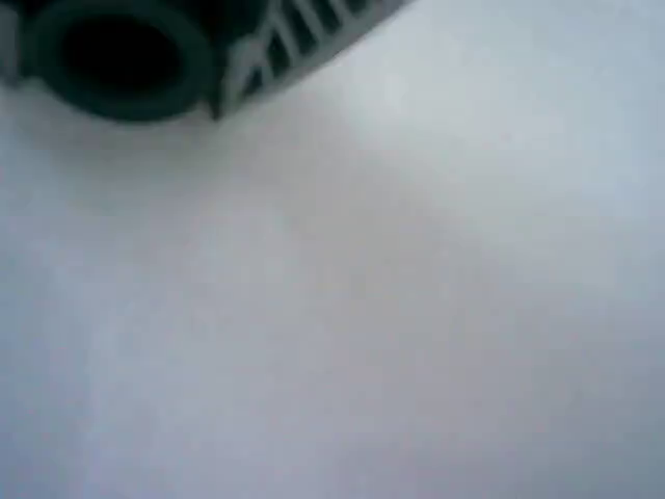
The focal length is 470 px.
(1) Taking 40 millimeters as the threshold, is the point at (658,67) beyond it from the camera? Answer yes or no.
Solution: Yes
